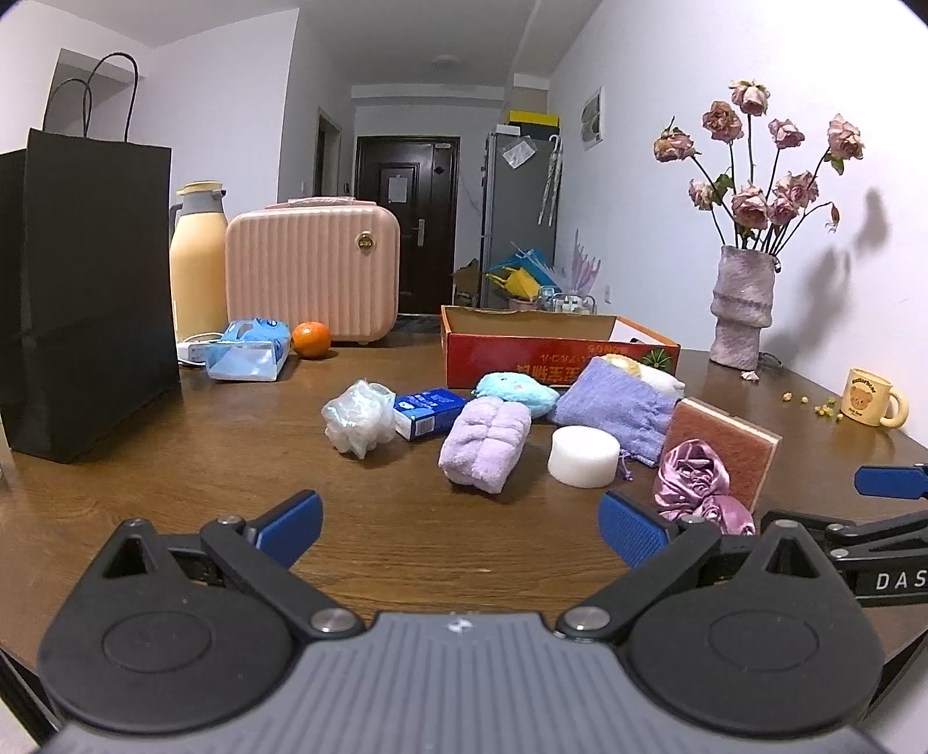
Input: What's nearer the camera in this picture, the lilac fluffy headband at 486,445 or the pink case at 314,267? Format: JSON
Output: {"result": "lilac fluffy headband"}
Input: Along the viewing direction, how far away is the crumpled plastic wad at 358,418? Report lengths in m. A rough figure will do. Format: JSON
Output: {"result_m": 0.35}
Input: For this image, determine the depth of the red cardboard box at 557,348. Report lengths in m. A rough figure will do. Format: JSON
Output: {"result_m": 0.55}
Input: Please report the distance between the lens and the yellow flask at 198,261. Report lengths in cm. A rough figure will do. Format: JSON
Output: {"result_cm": 67}
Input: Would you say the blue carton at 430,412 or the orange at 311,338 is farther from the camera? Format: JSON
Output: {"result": "orange"}
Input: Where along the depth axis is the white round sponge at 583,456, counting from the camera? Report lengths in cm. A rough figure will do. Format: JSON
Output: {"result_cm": 34}
